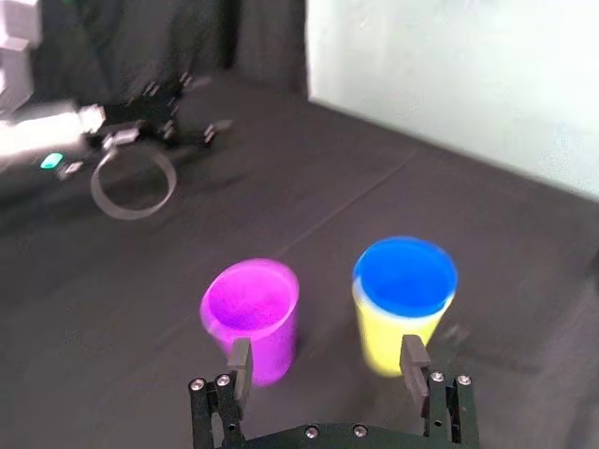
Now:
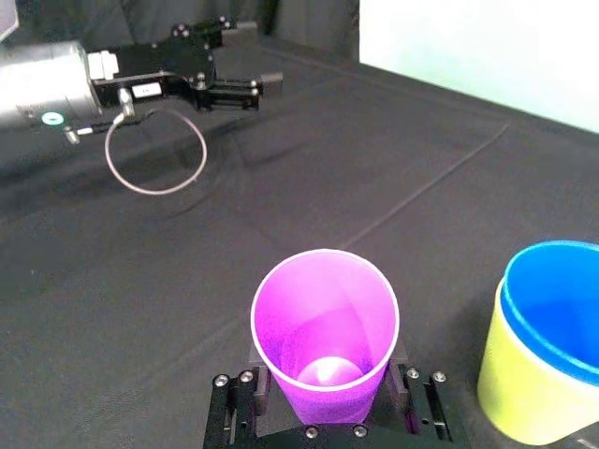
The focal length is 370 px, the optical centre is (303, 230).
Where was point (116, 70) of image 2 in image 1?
[102, 121]
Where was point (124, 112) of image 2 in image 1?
[109, 154]
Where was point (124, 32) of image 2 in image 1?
[97, 71]
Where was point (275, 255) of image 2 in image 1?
[228, 261]
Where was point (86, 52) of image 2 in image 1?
[78, 109]
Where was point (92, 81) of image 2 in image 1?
[84, 131]
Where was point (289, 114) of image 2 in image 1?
[243, 145]
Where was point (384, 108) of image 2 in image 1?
[321, 139]
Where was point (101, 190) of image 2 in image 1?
[85, 212]
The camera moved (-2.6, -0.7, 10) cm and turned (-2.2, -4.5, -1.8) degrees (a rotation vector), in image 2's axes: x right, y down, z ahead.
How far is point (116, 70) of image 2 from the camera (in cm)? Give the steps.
Match in image 1: (102, 121)
Lens distortion: small
Without the rotation = (102, 121) rotated by (2.2, 4.5, 1.8) degrees = (140, 104)
Disparity in y = 104 - 70 = 34 px
Pixels from centre = 104 - 230 = -126 px
Depth = (focal length * move down - pixels from centre * move ahead) / disparity = (370 * (-0.7) - (-126) * 10) / 34 = (-259 - (-1260)) / 34 = 1001 / 34 = 29.4 cm
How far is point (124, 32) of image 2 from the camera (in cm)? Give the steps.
Match in image 1: (97, 71)
Lens distortion: small
Without the rotation = (97, 71) rotated by (2.2, 4.5, 1.8) degrees = (135, 55)
Disparity in y = 55 - 32 = 23 px
Pixels from centre = 55 - 230 = -175 px
Depth = (focal length * move down - pixels from centre * move ahead) / disparity = (370 * (-0.7) - (-175) * 10) / 23 = (-259 - (-1750)) / 23 = 1491 / 23 = 64.8 cm
